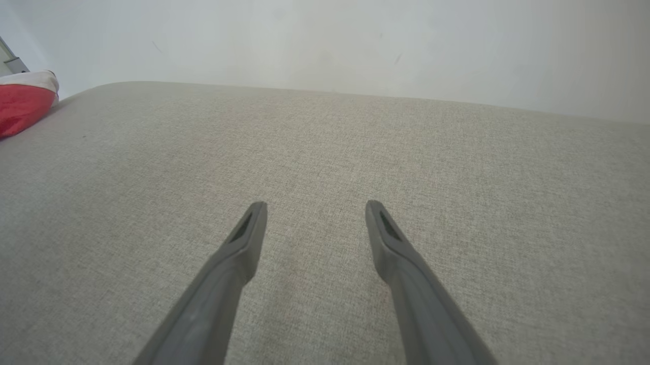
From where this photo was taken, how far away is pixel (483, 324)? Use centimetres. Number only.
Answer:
10.7
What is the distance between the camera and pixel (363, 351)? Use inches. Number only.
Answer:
4.2
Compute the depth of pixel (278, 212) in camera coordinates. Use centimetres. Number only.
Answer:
16.6
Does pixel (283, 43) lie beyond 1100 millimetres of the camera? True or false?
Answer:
False
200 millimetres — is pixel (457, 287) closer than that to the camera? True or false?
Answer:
True
